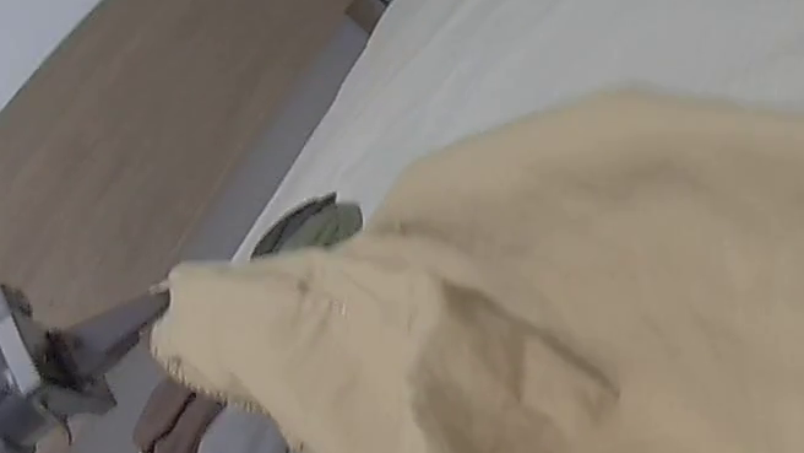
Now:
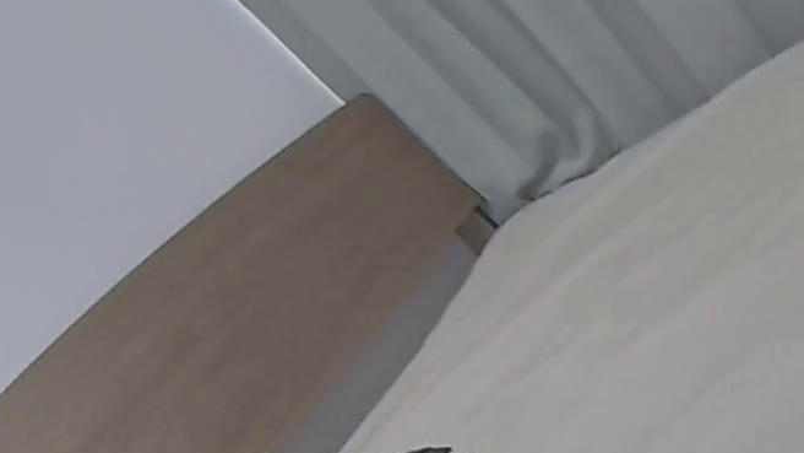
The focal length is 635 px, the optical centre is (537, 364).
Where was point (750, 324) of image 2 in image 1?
[603, 16]
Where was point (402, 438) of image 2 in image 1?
[293, 201]
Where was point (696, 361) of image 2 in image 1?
[553, 58]
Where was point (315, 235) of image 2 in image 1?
[198, 30]
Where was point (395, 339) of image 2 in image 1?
[293, 125]
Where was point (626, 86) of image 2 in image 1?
out of view
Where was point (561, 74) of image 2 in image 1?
out of view
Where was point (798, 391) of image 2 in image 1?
[638, 55]
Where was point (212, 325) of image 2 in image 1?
[103, 135]
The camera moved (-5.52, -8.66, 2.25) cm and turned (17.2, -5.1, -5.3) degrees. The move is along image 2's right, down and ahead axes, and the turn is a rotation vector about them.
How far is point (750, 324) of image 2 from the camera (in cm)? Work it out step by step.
In image 1: (603, 16)
Lens distortion: too large to triangulate
Estimated depth: about 48.9 cm
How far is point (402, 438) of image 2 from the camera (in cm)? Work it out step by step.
In image 1: (293, 201)
Lens distortion: too large to triangulate
Estimated depth: about 89.0 cm
